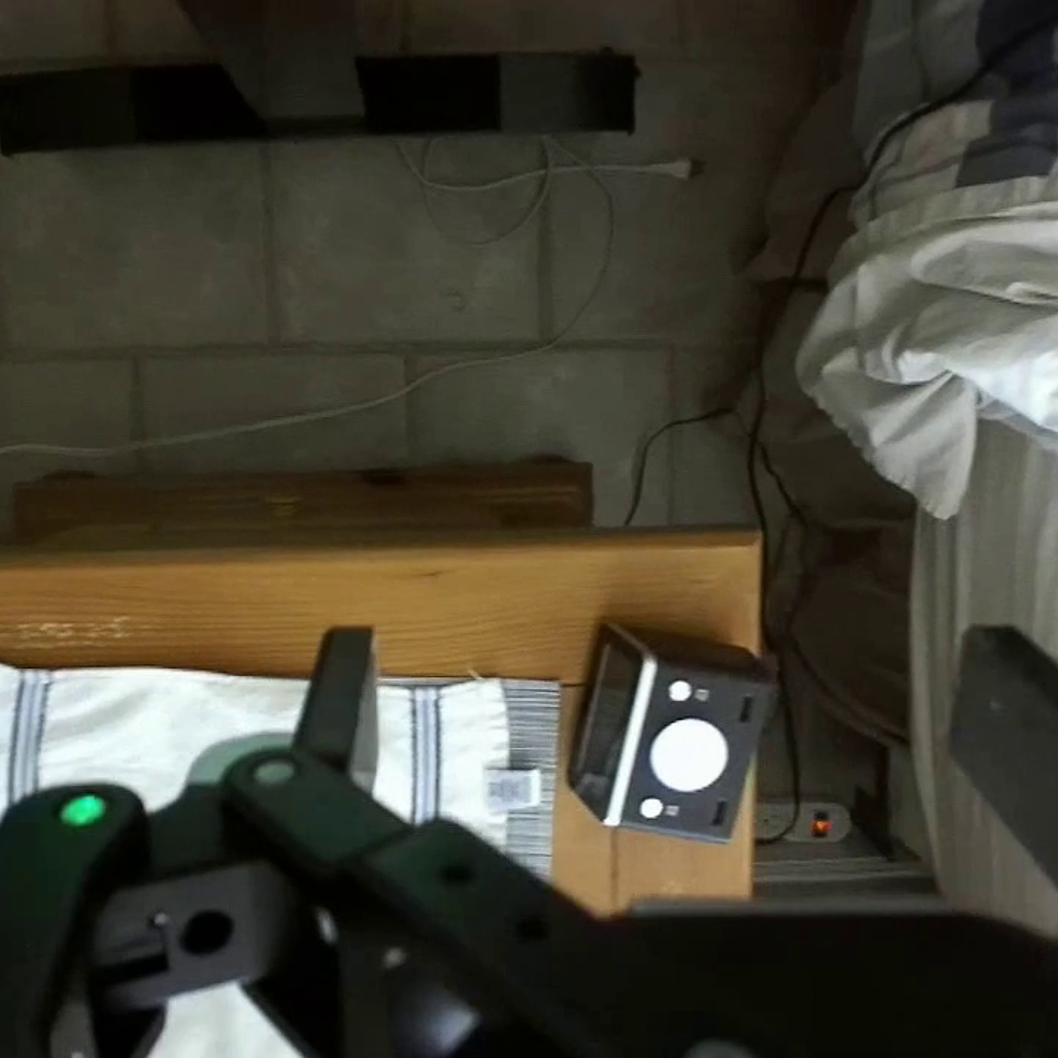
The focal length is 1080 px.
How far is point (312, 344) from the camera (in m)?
1.241
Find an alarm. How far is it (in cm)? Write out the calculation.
Pixel: (689, 757)
Edge pixels: (650, 830), (691, 636)
Span in pixels = sqrt((691 - 650)**2 + (830 - 636)**2) = 198 px
True span ~ 10.5 cm
Depth = focal length * true span / span in pixels = 1080 * 10.5 / 198 = 57.3 cm
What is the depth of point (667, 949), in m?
0.086
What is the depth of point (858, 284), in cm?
78.6
